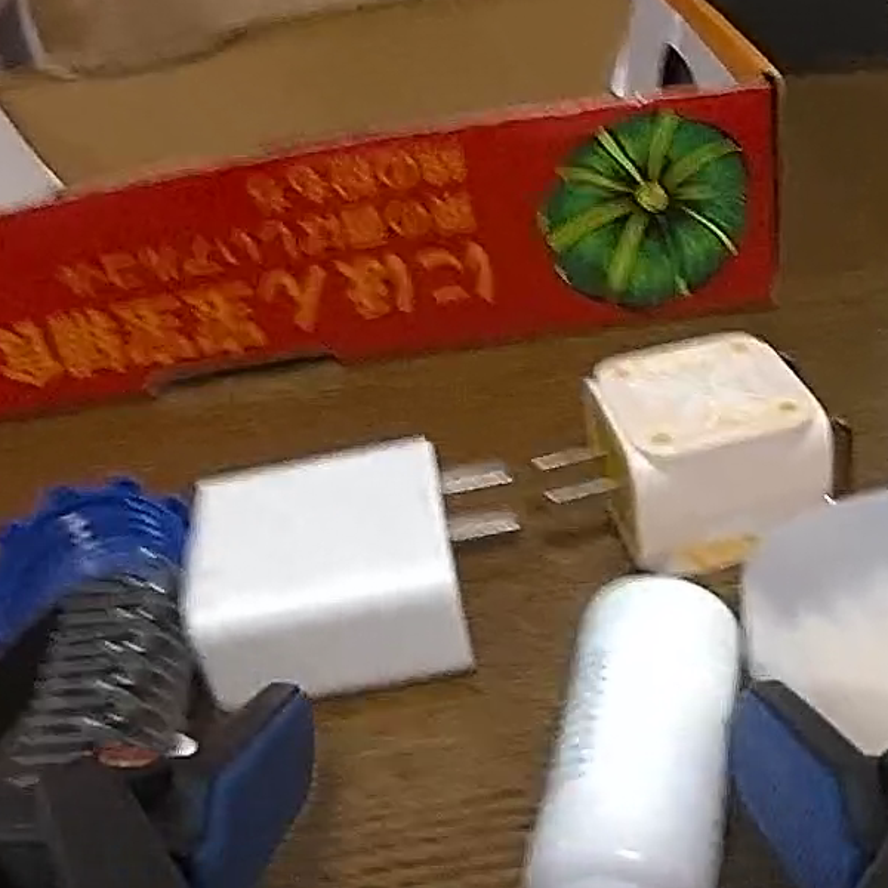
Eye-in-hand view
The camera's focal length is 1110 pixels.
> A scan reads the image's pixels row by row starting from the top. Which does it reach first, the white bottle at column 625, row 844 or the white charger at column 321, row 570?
the white charger
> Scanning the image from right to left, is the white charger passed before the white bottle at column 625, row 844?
no
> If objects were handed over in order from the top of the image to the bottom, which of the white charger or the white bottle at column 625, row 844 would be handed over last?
the white bottle
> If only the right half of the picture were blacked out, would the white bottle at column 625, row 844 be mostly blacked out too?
yes
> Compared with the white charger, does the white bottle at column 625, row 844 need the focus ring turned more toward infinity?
no
